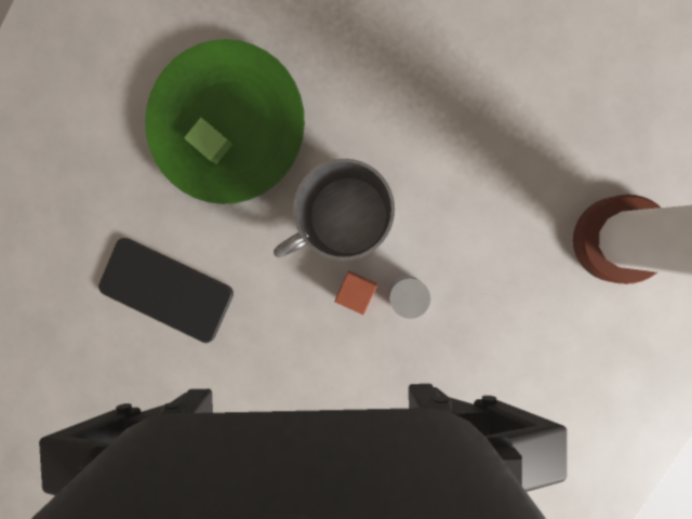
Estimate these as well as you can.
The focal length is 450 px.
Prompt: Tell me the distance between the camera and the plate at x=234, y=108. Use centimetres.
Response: 47.9

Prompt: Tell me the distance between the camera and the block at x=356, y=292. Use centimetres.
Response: 45.2

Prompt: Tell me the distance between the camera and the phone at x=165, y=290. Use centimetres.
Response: 48.7

